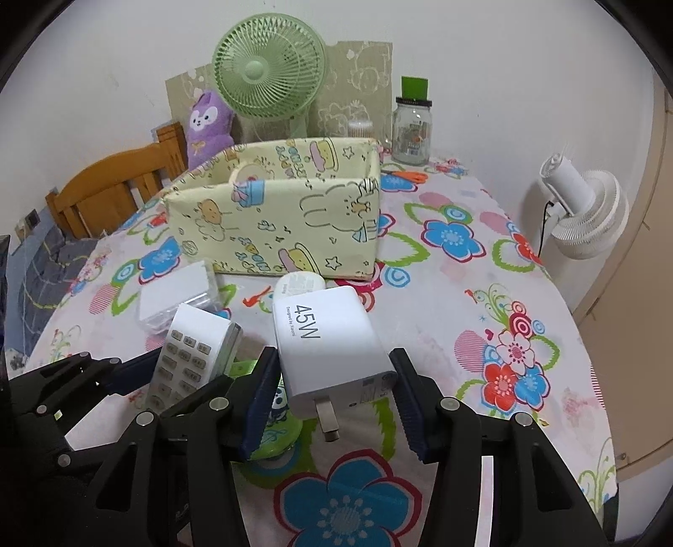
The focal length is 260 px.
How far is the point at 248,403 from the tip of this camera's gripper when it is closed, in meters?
0.060

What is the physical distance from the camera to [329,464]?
0.131 metres

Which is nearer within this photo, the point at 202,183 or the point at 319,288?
the point at 319,288

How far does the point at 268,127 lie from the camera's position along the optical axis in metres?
0.550

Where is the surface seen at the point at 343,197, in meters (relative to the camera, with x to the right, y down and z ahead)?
(0.006, -0.064, 0.175)

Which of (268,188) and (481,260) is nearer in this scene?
(268,188)

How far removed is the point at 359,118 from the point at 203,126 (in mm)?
372

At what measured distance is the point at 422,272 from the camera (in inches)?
9.59

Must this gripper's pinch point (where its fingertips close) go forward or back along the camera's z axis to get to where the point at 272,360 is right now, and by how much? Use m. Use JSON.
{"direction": "back", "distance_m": 0.023}

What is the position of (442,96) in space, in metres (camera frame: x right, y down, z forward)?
(0.262, -0.465, 0.460)

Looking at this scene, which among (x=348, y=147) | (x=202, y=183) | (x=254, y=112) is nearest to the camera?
(x=202, y=183)

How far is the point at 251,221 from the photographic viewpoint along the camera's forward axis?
199 millimetres

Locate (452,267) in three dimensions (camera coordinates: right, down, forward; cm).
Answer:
(12.1, -2.1, 24.7)

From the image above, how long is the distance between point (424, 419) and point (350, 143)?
29.7 cm

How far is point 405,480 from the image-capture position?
4.74 inches

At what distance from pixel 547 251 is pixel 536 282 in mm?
783

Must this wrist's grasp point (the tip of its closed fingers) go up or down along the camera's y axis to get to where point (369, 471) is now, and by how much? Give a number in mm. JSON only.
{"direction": "down", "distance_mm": 74}

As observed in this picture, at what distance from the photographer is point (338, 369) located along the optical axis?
9.9 cm

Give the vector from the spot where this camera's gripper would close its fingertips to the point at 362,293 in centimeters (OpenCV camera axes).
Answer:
(2.3, -3.1, 9.9)

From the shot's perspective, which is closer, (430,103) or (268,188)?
(268,188)

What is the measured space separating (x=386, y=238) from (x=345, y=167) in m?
0.103

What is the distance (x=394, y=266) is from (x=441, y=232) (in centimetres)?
9.5

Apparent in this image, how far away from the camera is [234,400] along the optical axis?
7.8 centimetres

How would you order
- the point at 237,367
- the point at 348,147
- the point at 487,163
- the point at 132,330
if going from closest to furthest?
the point at 237,367 < the point at 132,330 < the point at 348,147 < the point at 487,163

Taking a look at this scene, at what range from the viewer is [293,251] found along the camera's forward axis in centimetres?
21.6

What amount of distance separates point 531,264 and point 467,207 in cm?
13.7

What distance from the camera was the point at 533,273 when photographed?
0.774 ft
